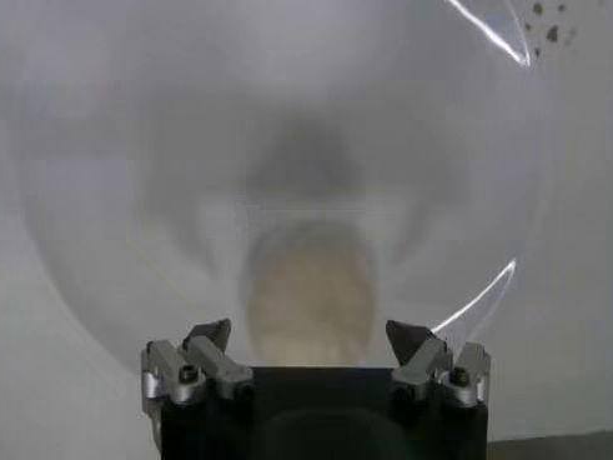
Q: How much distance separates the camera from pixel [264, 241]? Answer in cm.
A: 26.3 cm.
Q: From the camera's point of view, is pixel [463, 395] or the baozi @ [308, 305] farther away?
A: The baozi @ [308, 305].
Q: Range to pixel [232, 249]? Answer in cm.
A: 26.1 cm.
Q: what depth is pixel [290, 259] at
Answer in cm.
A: 26.6 cm.
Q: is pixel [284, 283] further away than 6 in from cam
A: Yes.
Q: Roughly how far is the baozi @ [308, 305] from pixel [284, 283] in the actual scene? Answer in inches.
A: 0.9 in.
